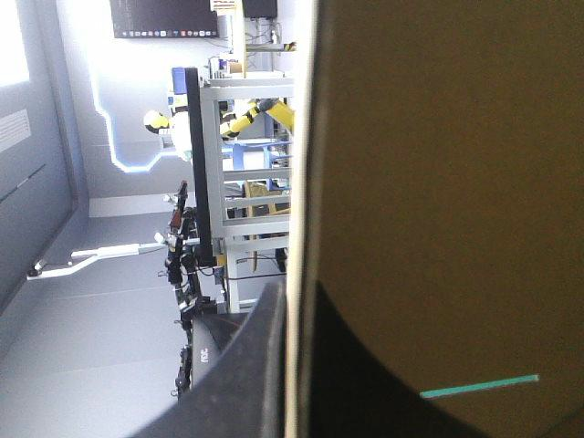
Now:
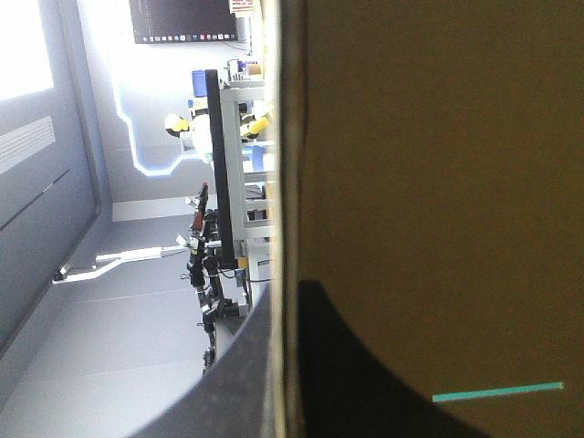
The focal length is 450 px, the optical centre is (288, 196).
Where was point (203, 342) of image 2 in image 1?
[180, 339]
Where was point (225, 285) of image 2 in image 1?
[203, 282]
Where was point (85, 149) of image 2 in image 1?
[61, 143]
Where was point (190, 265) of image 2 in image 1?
[168, 263]
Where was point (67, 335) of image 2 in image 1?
[41, 332]
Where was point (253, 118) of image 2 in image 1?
[233, 116]
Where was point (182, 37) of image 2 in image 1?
[163, 33]
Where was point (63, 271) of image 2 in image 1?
[38, 267]
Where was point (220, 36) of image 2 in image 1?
[201, 33]
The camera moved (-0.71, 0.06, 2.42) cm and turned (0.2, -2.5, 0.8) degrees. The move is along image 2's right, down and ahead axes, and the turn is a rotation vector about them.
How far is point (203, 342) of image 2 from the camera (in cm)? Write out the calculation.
Match in image 1: (180, 339)
Lens distortion: small
Corrected for the turn = (180, 339) rotated by (-0.2, 2.5, -0.8) degrees = (202, 341)
Shift in x = 202 - 203 = -1 px, too small to triangulate
Depth by eye ≈ 383.6 cm
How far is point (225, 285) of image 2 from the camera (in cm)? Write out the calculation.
Match in image 1: (203, 282)
Lens distortion: small
Corrected for the turn = (203, 282) rotated by (-0.2, 2.5, -0.8) degrees = (224, 284)
Shift in x = 224 - 225 = -1 px, too small to triangulate
Depth by eye ≈ 237.2 cm
